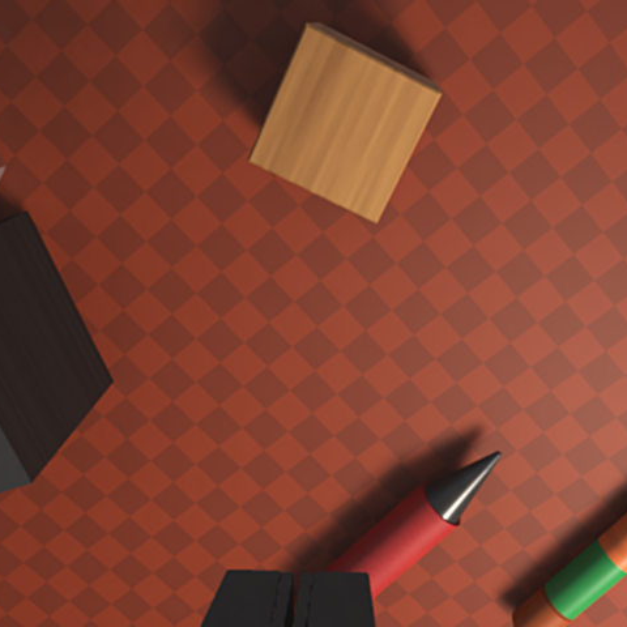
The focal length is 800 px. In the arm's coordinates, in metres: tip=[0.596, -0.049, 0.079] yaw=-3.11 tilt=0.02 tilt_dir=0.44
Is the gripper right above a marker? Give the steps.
Marker: at (414, 525)
Where the gripper would land: (346, 341)
Gap right in the image ≈ 0.018 m
Gap up in the image ≈ -0.043 m
Image right, in the arm's axes = (cos(yaw), sin(yaw)) = (cos(-3.11), sin(-3.11)) = (-1.000, -0.032)
Image up, in the arm's axes = (-sin(yaw), cos(yaw)) = (0.032, -1.000)
Move = gap right × image right + gap up × image up = 0.018 × (-1.000, -0.032) + (-0.043) × (0.032, -1.000) = (-0.019, 0.042) m
Target = tip + move = (0.596, -0.049) + (-0.019, 0.042) = (0.577, -0.007) m
Distance to move = √((-0.019)² + 0.042²) = 0.046 m
Lined up (within 0.02 m)? 0.046 ≥ 0.02, so no
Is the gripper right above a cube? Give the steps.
Cube: at (344, 122)
Where the gripper would land: (346, 341)
Gap right in the image ≈ 0.001 m
Gap up in the image ≈ 0.054 m
Image right, in the arm's axes = (cos(yaw), sin(yaw)) = (cos(-3.11), sin(-3.11)) = (-1.000, -0.032)
Image up, in the arm's axes = (-sin(yaw), cos(yaw)) = (0.032, -1.000)
Move = gap right × image right + gap up × image up = 0.001 × (-1.000, -0.032) + 0.054 × (0.032, -1.000) = (0.001, -0.054) m
Target = tip + move = (0.596, -0.049) + (0.001, -0.054) = (0.597, -0.103) m
Distance to move = √(0.001² + (-0.054)²) = 0.054 m
Lined up (within 0.02 m)? 0.054 ≥ 0.02, so no
